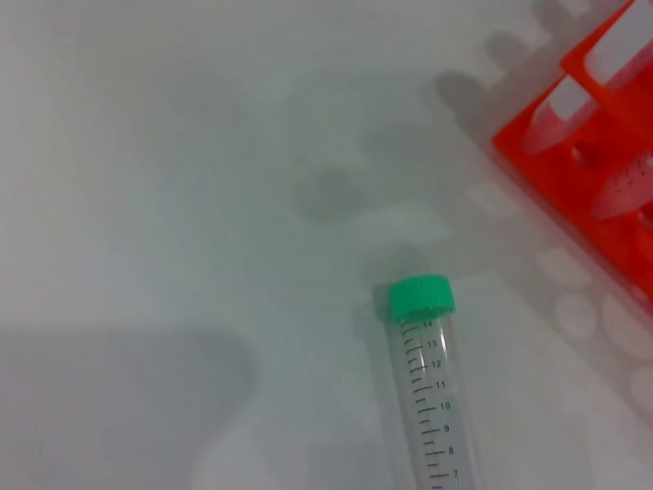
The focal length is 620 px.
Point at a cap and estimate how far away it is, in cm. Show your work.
Pixel: (420, 298)
Opposite edges: (390, 303), (452, 294)
Size in the image = √((452 - 390)² + (303 - 294)²) = 63 px
True size ≈ 1.9 cm
Depth = focal length · true size / size in the image = 620 · 1.9 / 63 = 18.7 cm
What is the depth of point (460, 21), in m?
0.26
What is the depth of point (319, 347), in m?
0.19
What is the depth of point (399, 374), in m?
0.20
